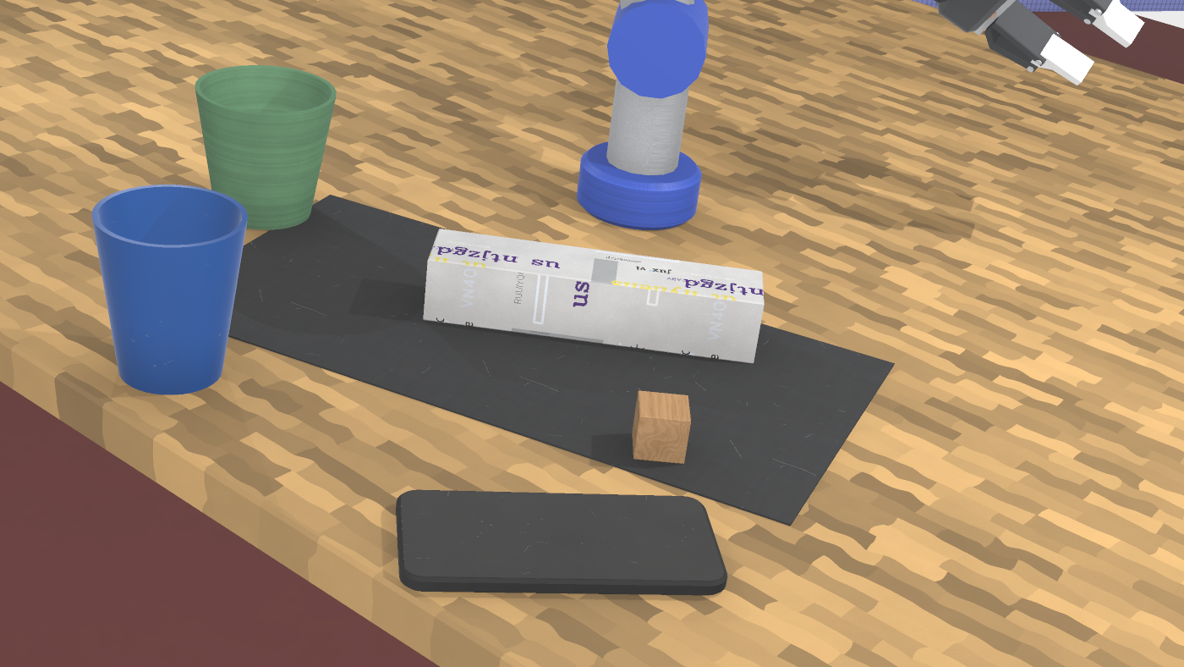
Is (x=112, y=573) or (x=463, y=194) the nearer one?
(x=463, y=194)

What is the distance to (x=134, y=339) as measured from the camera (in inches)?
34.65

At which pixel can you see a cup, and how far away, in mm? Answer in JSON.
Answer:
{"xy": [265, 143], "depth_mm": 1050}

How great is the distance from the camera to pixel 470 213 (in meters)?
1.151

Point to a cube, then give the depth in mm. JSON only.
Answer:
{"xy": [660, 427], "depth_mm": 883}

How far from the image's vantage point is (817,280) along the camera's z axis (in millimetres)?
1119

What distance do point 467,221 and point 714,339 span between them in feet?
0.741

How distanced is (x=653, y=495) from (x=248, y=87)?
44.0 centimetres

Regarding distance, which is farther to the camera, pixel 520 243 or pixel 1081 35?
pixel 1081 35

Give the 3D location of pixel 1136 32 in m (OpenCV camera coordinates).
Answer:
(0.346, -0.191, 1.073)

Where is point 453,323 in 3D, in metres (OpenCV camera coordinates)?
(-0.082, -0.006, 1.003)

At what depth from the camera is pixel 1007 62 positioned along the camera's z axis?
1.602 meters

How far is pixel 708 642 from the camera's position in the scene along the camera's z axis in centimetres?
76.4

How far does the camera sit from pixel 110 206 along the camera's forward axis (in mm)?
889

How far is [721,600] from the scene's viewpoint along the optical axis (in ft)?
2.601

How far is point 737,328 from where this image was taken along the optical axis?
3.255ft

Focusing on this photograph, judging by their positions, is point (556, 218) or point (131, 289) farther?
point (556, 218)

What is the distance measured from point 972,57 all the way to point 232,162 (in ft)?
2.673

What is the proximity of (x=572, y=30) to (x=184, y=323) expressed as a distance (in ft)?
2.422
